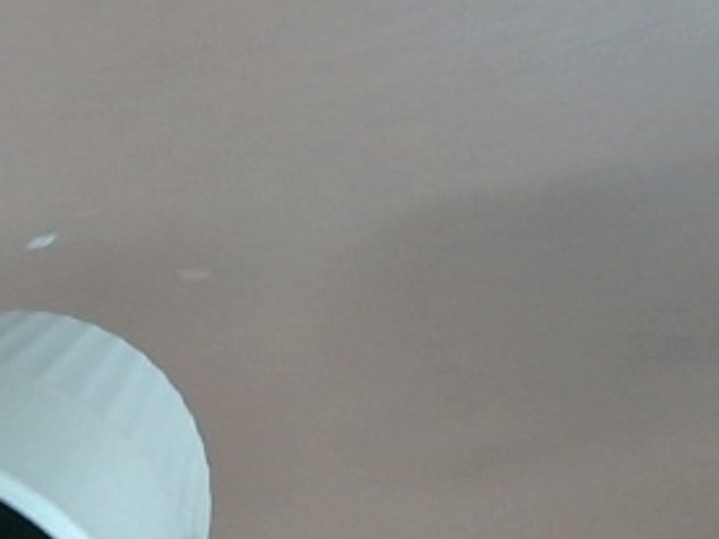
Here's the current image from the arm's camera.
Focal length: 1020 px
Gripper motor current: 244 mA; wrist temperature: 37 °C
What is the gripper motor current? 244 mA
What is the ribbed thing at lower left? A rounded white object, possibly a cap or cup
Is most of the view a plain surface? Yes, it is.
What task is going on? No clear task can be made out from this photo.
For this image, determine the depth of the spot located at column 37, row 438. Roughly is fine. 14 centimetres.
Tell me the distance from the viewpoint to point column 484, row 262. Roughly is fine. Roughly 39 centimetres.
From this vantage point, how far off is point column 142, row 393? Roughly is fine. Around 19 centimetres.
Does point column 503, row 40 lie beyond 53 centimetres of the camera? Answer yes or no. no
